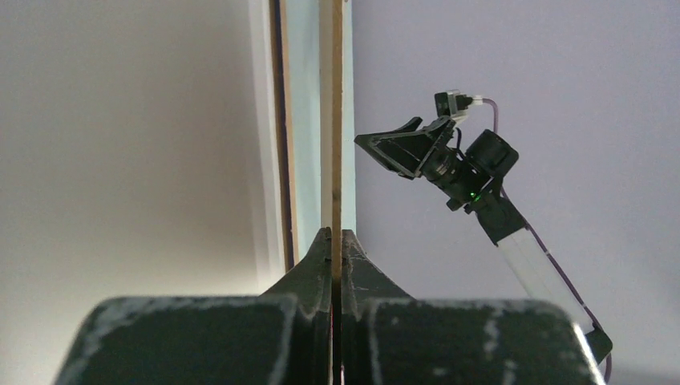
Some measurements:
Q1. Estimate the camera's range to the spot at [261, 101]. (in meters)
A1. 0.398m

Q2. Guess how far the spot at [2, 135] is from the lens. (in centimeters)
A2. 16.9cm

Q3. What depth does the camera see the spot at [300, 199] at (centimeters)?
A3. 51.2cm

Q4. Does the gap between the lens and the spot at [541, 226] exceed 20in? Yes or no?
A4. yes

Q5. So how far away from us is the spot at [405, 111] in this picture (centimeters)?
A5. 80.7cm

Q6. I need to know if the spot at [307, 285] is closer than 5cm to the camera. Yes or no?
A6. no

